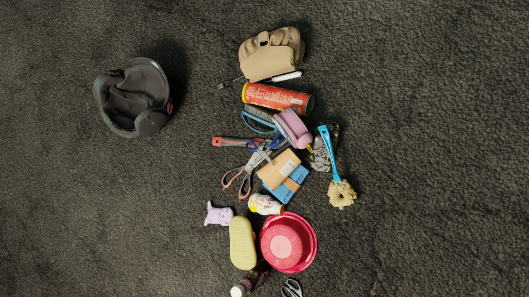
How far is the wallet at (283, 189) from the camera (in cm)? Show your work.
Edges: (302, 164), (275, 197)
Real span parallel to the image plane ~ 13.0 cm
Apparent span = sqrt((302 - 275)**2 + (197 - 164)**2) = 43 px
Focal length ~ 380 px
Depth = focal length * real span / apparent span = 380 * 13.0 / 43 = 114.9 cm
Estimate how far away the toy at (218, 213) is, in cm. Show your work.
Edges: (206, 216), (234, 215)
Real span parallel to the image plane ~ 9.2 cm
Apparent span = sqrt((234 - 206)**2 + (216 - 215)**2) = 28 px
Depth = focal length * real span / apparent span = 380 * 9.2 / 28 = 124.9 cm
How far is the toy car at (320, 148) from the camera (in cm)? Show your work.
Edges: (329, 120), (319, 171)
Real span parallel to the image plane ~ 15.5 cm
Apparent span = sqrt((329 - 319)**2 + (171 - 120)**2) = 52 px
Depth = focal length * real span / apparent span = 380 * 15.5 / 52 = 113.3 cm
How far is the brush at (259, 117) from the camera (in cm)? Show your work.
Edges: (241, 114), (278, 129)
Real span parallel to the image plane ~ 12.7 cm
Apparent span = sqrt((278 - 241)**2 + (129 - 114)**2) = 40 px
Depth = focal length * real span / apparent span = 380 * 12.7 / 40 = 120.7 cm
